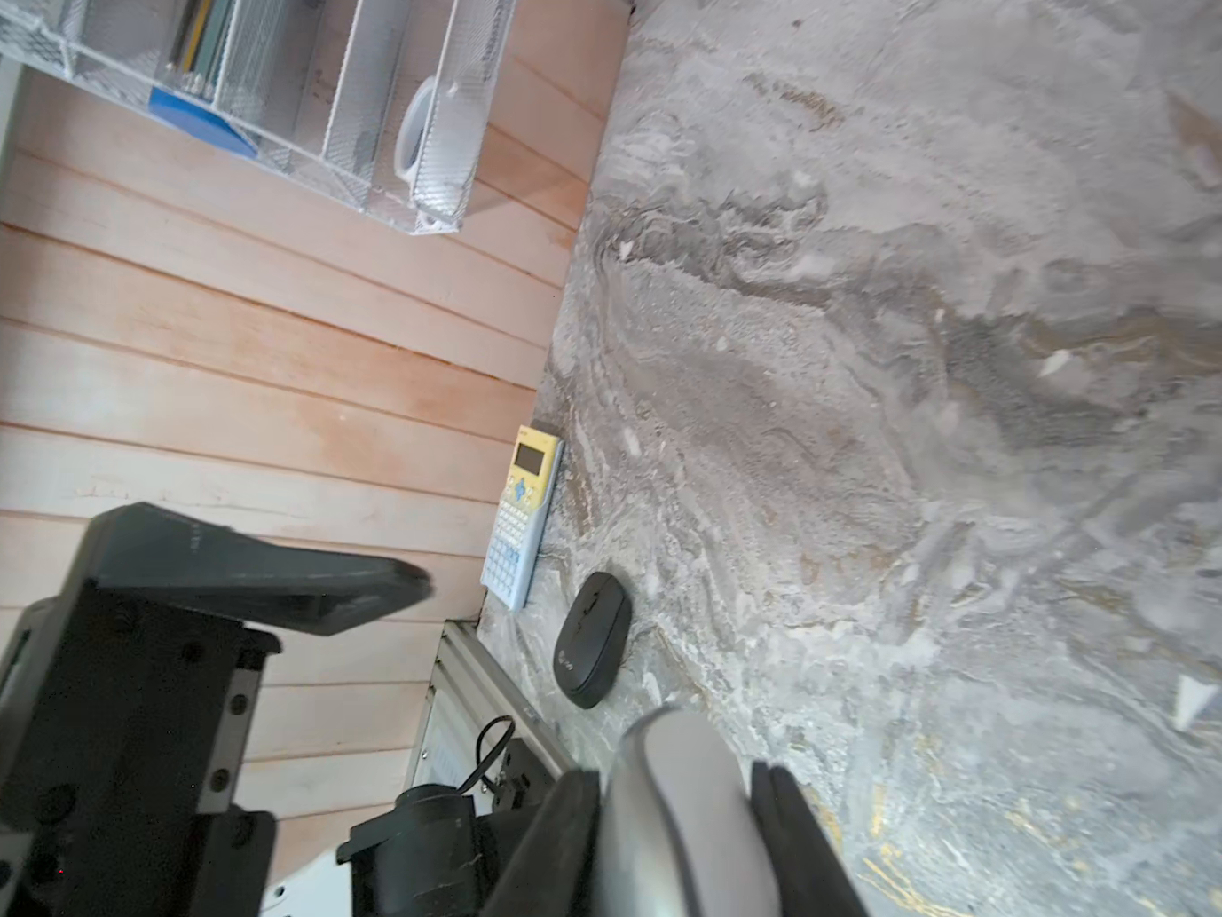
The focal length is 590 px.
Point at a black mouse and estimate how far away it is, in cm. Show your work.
Location: (597, 623)
Opposite edges: (562, 628), (623, 650)
Apparent span = √((623 - 562)² + (650 - 628)²) = 65 px
Real span ≈ 5.2 cm
Depth = focal length · real span / apparent span = 590 · 5.2 / 65 = 47.2 cm
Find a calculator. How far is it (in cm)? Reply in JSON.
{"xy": [532, 475], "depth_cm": 58.2}
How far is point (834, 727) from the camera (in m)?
0.31
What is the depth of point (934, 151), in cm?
32.6
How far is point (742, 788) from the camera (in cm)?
7.6
